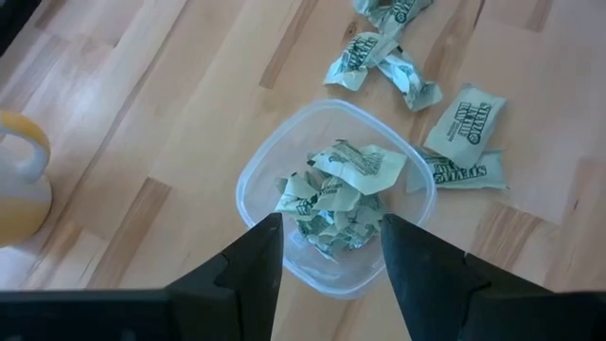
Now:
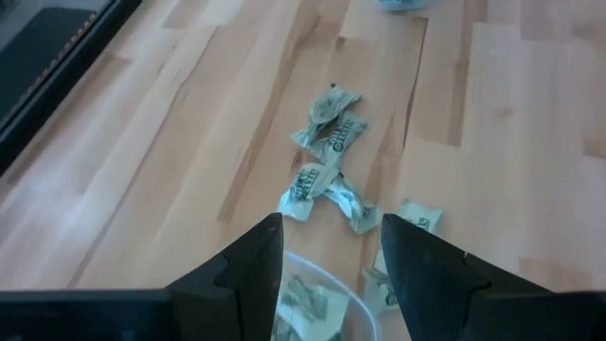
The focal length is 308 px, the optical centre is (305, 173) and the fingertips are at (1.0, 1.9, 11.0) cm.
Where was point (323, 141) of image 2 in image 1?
[384, 9]
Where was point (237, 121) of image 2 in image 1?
out of view
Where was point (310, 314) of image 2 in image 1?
[361, 169]
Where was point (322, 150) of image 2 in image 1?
[382, 19]
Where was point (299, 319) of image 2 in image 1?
[351, 172]
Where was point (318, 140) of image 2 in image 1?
[379, 7]
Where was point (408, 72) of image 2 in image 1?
out of view
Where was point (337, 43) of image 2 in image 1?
out of view
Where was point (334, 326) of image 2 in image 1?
[387, 181]
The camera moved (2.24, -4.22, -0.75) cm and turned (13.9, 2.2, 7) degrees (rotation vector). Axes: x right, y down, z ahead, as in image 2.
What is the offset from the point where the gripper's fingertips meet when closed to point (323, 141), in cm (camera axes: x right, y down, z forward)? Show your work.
Same point in image 1: (384, 9)
Lens distortion: small
Without the rotation = (384, 9) rotated by (-13.9, -2.2, -7) degrees = (351, 90)
Disparity in y = 90 - 141 = -51 px
Pixels from centre = 90 - 173 = -83 px
Depth = (focal length · move down - pixels from centre · move ahead) / disparity = (308 · (-4.22) - (-83) · (-0.75)) / (-51) = (-1299.76 - 62.25) / (-51) = -1362.01 / (-51) = 26.7 cm
Right of the camera = (x - centre x) · depth / focal length = (323 - 305) · 26.7 / 308 = 1.6 cm
Down from the camera = (y - centre y) · depth / focal length = (141 - 173) · 26.7 / 308 = -2.8 cm
From the fingertips = (right, down, depth) - fingertips = (1.6, -2.8, 26.7) - (1.0, 1.9, 11.0) = (0.6, -4.7, 15.7) cm
Would closing now pinch that exact spot? no
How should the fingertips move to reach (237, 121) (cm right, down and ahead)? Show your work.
Same point in image 1: out of view, so can't triangulate
Estimated depth ≈ 28.9 cm
Right of the camera = (x - centre x) · depth / focal length = (237 - 305) · 28.9 / 308 = -6.4 cm
Down from the camera = (y - centre y) · depth / focal length = (121 - 173) · 28.9 / 308 = -4.9 cm
From the fingertips = (right, down, depth) - fingertips = (-6.4, -4.9, 28.9) - (1.0, 1.9, 11.0) = (-7.4, -6.8, 17.9) cm
Would closing now pinch that exact spot? no
